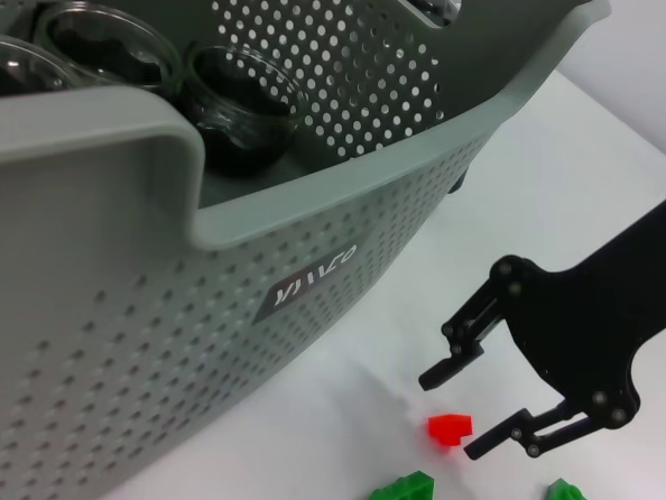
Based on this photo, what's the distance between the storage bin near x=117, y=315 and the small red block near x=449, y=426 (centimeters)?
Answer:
About 23.1 centimeters apart.
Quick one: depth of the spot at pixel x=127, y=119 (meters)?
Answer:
Estimated at 0.093 meters.
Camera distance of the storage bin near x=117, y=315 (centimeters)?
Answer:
It's 14.7 centimeters away.
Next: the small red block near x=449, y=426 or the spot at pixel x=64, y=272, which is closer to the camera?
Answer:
The spot at pixel x=64, y=272 is closer to the camera.
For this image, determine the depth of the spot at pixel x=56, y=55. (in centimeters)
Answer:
Roughly 34.2 centimeters from the viewpoint.
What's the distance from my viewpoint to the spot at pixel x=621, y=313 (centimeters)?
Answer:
That's 24.5 centimeters.
